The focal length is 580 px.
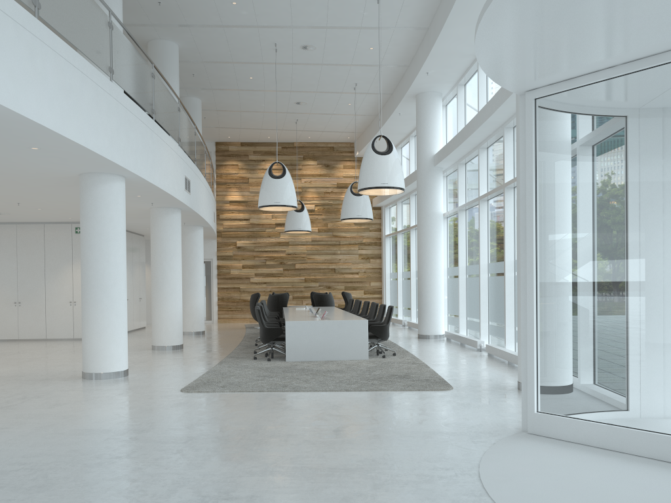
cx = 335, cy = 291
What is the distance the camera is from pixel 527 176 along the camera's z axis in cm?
528

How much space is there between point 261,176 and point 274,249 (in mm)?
2737

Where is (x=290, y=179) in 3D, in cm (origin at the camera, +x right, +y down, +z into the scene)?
(-99, -248, 1281)

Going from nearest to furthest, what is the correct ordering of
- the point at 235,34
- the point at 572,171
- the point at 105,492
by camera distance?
the point at 105,492 < the point at 572,171 < the point at 235,34

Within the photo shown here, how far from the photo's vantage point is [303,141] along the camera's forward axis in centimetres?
2157

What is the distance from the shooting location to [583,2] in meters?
3.62

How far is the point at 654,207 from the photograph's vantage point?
4513 mm

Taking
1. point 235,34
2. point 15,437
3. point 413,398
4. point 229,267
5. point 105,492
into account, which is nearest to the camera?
point 105,492

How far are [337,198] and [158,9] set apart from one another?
37.1ft

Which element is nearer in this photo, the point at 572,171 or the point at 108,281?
the point at 572,171

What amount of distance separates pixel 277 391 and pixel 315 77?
1001 cm

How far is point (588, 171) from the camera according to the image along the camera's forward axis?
4.90 meters

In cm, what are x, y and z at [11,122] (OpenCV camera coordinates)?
(-334, -175, 599)

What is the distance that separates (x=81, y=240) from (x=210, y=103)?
937cm

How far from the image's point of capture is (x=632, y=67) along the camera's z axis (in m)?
4.58

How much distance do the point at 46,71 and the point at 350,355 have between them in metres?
6.51

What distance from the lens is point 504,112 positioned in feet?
32.4

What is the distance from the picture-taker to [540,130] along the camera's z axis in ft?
17.1

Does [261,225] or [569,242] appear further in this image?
[261,225]

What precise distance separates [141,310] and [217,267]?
3578 millimetres

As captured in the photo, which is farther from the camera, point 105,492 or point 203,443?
point 203,443

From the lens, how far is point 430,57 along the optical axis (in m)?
12.2

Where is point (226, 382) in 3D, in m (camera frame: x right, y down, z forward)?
(-1.56, 1.29, 8.29)
